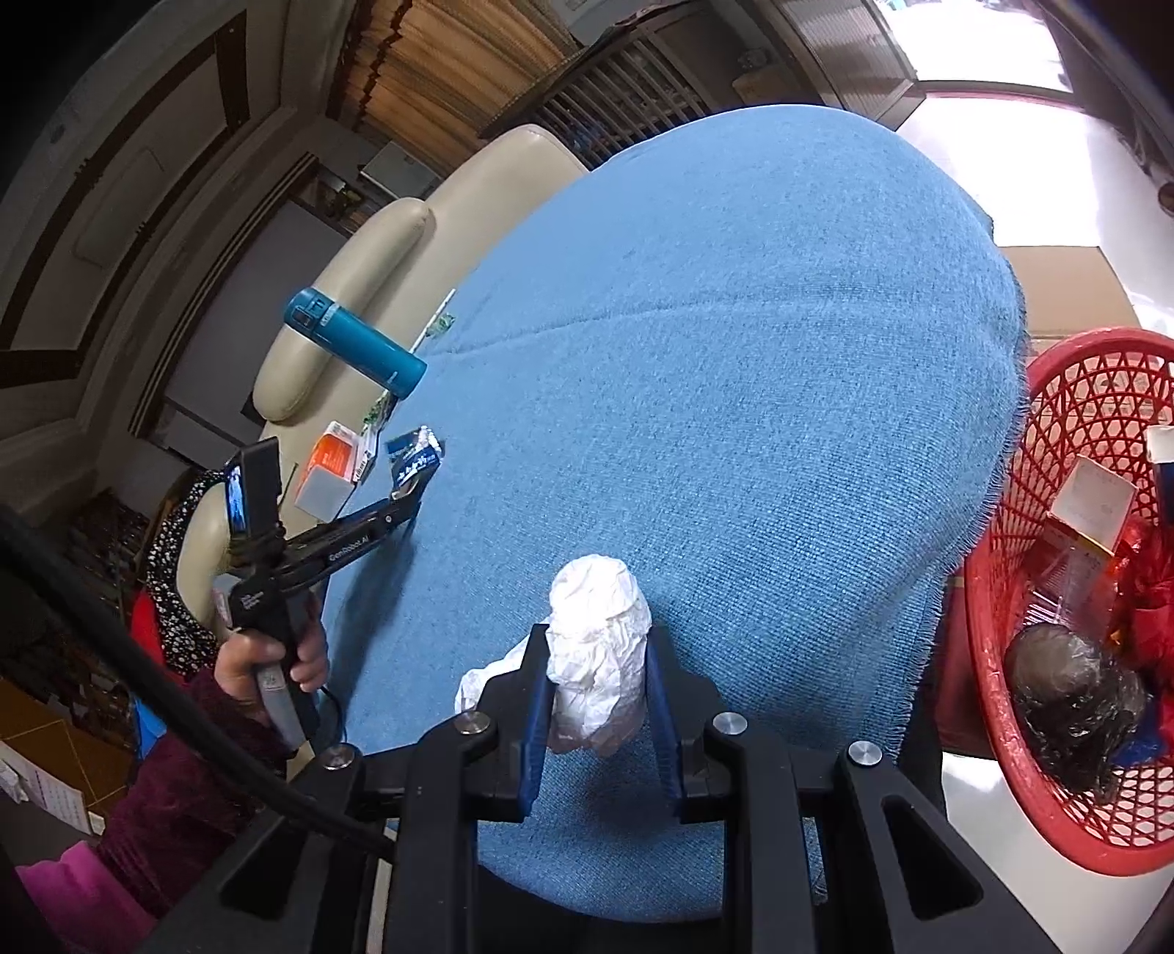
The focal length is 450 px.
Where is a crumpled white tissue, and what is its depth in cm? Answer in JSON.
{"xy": [599, 632], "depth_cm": 10.3}
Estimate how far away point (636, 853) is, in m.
0.130
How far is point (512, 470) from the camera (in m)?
0.275
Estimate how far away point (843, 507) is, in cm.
12.7
